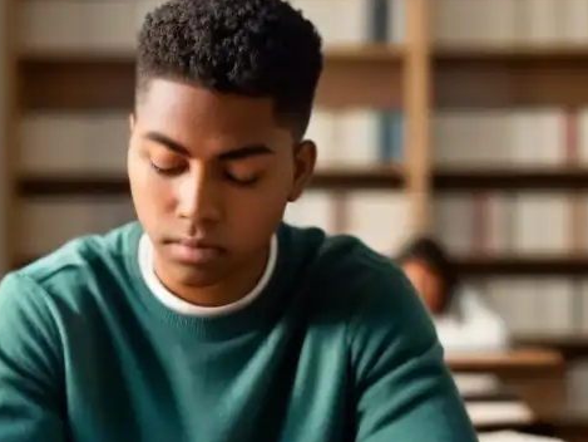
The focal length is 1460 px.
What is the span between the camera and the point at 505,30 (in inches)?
231

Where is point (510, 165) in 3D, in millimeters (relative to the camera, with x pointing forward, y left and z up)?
(5863, -863, 221)

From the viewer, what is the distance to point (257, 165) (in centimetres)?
126

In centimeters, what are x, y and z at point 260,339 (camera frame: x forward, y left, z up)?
(141, 3, -11)

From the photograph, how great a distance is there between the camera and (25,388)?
1.36 meters

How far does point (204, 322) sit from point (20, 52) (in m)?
4.69

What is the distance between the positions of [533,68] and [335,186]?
37.3 inches

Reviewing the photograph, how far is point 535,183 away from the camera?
19.9 ft

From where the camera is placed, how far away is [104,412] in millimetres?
1376

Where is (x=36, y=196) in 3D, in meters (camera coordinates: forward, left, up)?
(6.11, 1.07, 0.10)

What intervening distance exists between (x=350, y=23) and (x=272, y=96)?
4614 millimetres

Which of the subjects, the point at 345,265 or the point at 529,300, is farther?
the point at 529,300

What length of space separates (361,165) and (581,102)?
0.99m

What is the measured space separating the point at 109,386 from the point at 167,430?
7 cm

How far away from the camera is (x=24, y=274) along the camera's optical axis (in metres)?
1.44

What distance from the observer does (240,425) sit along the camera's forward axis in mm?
1386

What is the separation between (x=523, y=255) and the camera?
5.86 m

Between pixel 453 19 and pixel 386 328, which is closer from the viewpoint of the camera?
pixel 386 328

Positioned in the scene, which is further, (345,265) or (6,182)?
(6,182)

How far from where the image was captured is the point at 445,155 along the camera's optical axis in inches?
232

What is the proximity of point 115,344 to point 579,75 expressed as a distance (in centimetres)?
493
